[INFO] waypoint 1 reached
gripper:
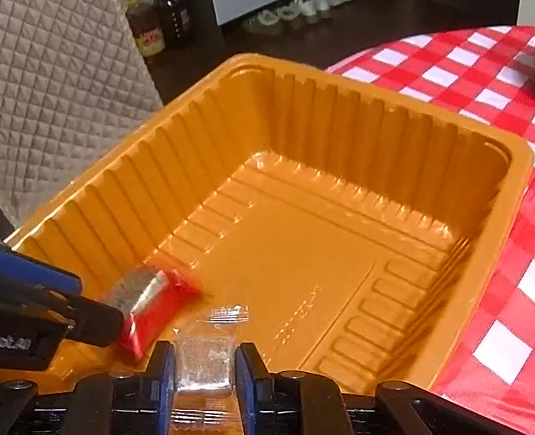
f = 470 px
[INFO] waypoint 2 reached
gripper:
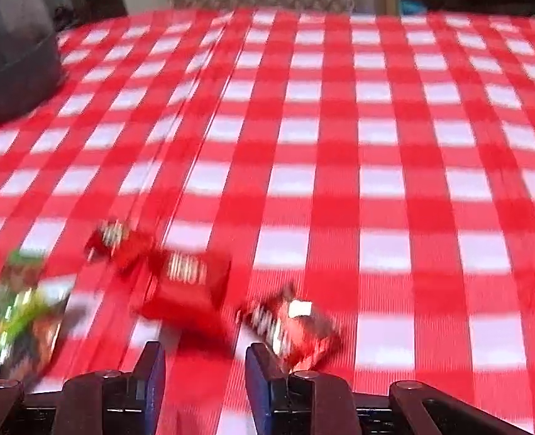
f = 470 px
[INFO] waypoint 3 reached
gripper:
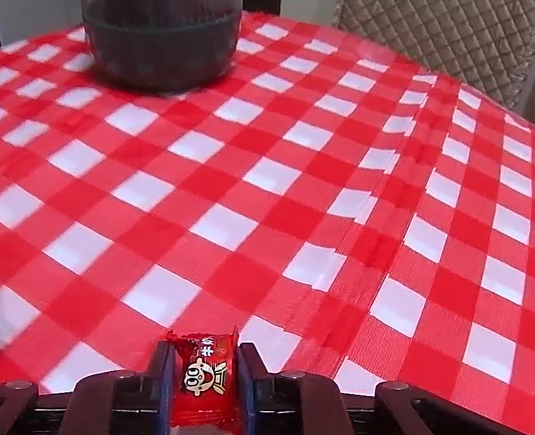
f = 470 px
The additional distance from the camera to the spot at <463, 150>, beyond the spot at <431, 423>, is 10.3 inches.
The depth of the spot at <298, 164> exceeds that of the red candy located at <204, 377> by 6.9 inches.
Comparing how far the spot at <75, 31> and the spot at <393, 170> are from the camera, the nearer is the spot at <393, 170>.
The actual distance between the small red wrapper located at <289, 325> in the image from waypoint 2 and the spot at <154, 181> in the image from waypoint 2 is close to 5.9 inches.
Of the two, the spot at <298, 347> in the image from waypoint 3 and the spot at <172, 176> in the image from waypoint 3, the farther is the spot at <172, 176> in the image from waypoint 3.
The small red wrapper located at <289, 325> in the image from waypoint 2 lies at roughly 8.3 inches from the camera.
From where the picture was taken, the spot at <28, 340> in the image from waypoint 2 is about 8.1 inches away.
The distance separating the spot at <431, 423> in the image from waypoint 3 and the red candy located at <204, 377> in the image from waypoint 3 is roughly 2.7 inches.
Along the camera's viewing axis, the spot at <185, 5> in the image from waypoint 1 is 80.9 inches out.
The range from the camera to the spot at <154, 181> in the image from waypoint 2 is 12.1 inches.
